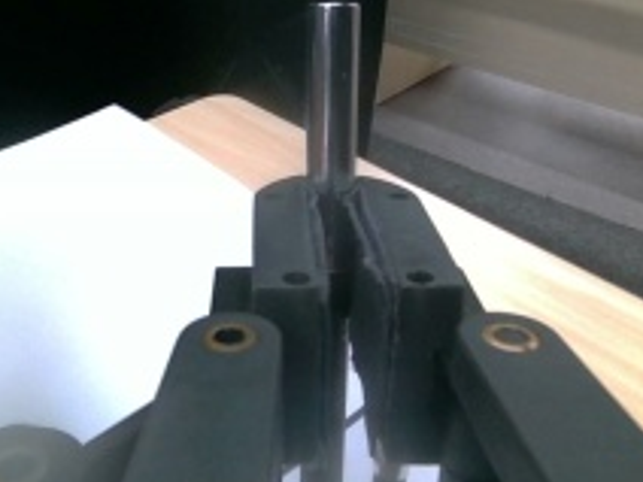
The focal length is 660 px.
1. Estimate the camera's range to the spot at pixel 414,140. Roughly is fine.
175 centimetres
2. Could you estimate how far the spot at pixel 517,153 is from the camera? Roughly is fine.
167 centimetres
3. Find the distance between the spot at pixel 517,341 and the camera. Roughly is fine.
7 centimetres
4. Give me the range from the camera to the spot at pixel 608,186. Roughly is fine.
155 centimetres
5. What distance is the spot at pixel 174,289 from the camera at? Roughly is fine.
33 centimetres
